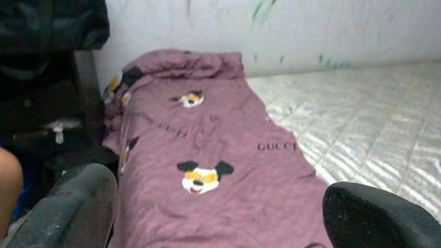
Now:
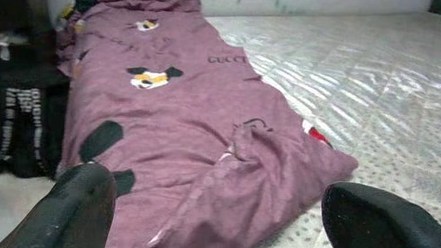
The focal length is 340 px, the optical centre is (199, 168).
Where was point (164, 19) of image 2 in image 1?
[209, 90]
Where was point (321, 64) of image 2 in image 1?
[376, 145]
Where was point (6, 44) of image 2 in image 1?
[61, 129]
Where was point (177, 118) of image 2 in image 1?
[234, 245]
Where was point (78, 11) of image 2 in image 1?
[124, 84]
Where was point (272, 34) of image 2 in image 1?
[319, 100]
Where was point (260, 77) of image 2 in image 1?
[313, 171]
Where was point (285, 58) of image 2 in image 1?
[336, 136]
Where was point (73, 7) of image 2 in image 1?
[120, 82]
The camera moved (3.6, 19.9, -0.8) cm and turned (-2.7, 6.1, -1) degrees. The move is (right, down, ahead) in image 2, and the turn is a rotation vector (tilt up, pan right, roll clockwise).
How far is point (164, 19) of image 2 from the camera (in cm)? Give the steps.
Match in image 1: (209, 90)
Lens distortion: small
Without the rotation = (209, 90) rotated by (2.7, -6.1, 1) degrees = (174, 73)
Shift in y = 73 - 19 = 54 px
Pixels from centre = 73 - 168 = -95 px
Depth = (focal length × move down - pixels from centre × move ahead) / shift = (340 × 19.9 - (-95) × (-0.8)) / 54 = (6766 - 76) / 54 = 6690 / 54 = 123.9 cm
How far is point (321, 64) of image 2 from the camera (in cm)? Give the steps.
Match in image 1: (376, 145)
Lens distortion: small
Without the rotation = (376, 145) rotated by (2.7, -6.1, 1) degrees = (333, 133)
Shift in y = 133 - 64 = 69 px
Pixels from centre = 133 - 168 = -35 px
Depth = (focal length × move down - pixels from centre × move ahead) / shift = (340 × 19.9 - (-35) × (-0.8)) / 69 = (6766 - 28) / 69 = 6738 / 69 = 97.7 cm
